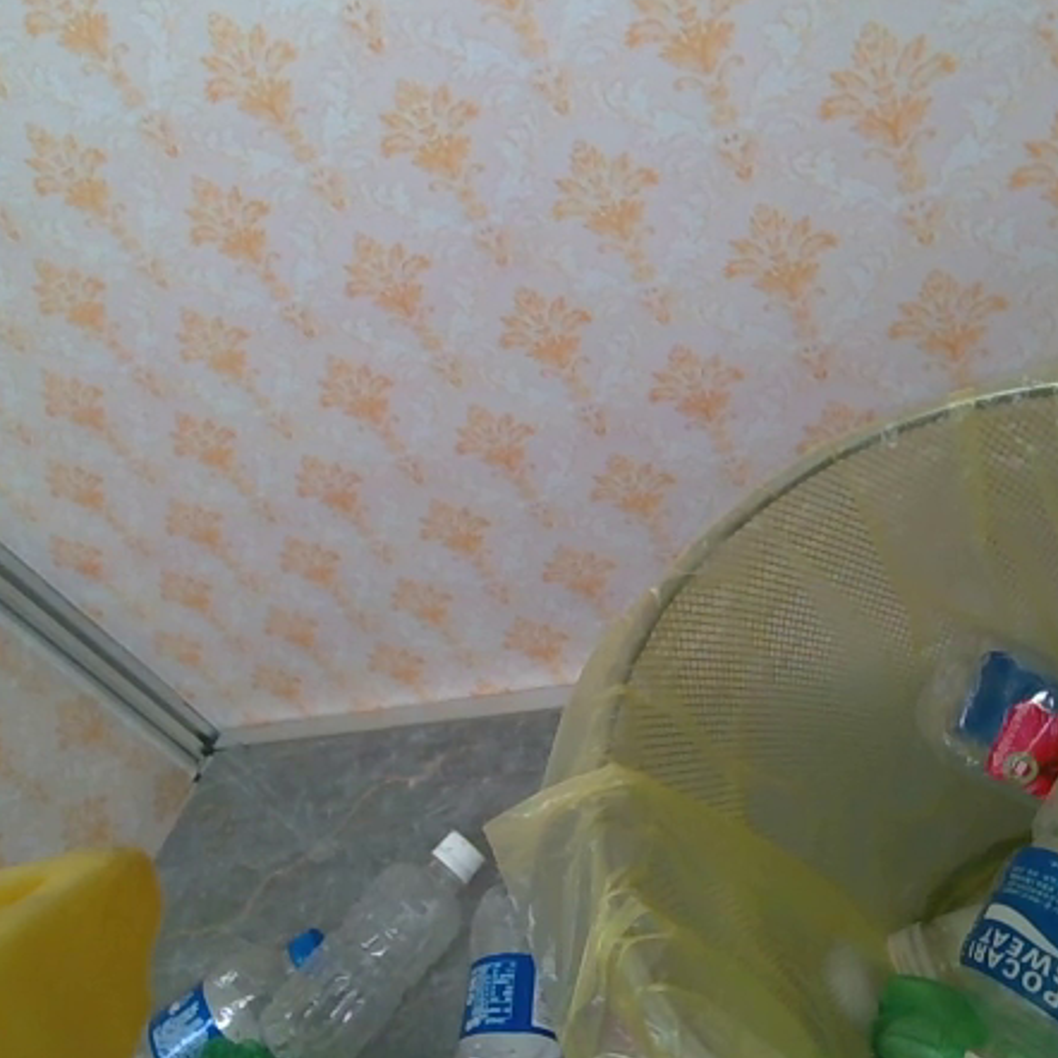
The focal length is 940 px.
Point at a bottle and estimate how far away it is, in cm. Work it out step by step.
Position in the image: (336, 1004)
Opposite edges: (340, 922), (413, 984)
Size in the image = √((413 − 340)² + (984 − 922)²) = 96 px
True size ≈ 6.1 cm
Distance = focal length × true size / size in the image = 940 × 6.1 / 96 = 59.7 cm
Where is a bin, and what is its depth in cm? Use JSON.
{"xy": [745, 815], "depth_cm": 34.5}
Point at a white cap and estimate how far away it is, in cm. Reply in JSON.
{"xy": [458, 855], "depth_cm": 61.0}
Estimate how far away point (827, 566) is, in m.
0.362
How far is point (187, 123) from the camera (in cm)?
49.3
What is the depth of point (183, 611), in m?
0.818
